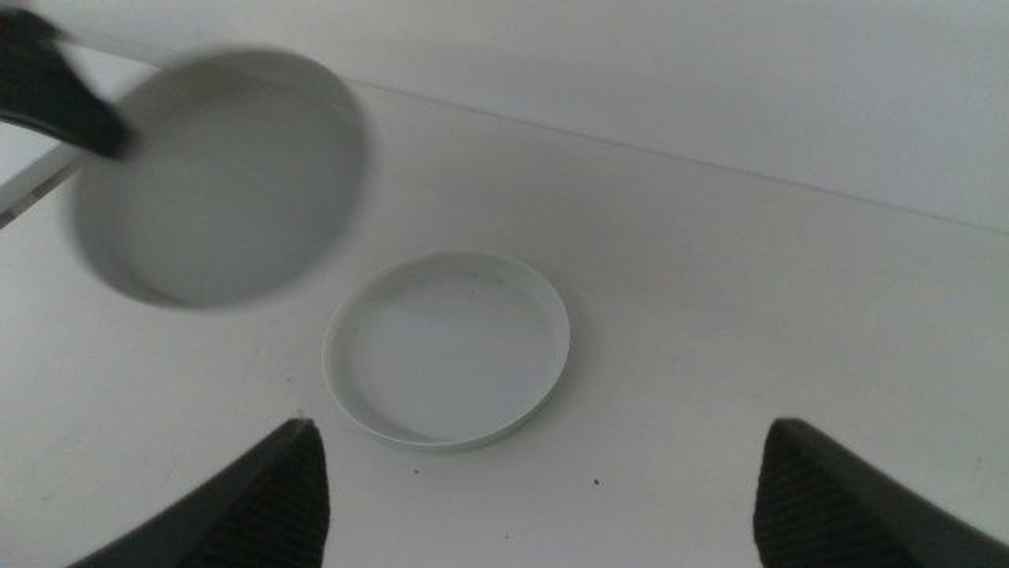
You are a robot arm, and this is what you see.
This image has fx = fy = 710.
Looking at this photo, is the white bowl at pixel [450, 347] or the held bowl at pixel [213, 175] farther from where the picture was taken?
The white bowl.
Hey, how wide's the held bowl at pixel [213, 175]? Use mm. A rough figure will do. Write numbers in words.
One hundred thirty-five millimetres.
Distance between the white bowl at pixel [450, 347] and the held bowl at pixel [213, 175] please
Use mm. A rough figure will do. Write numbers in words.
Two hundred thirteen millimetres.
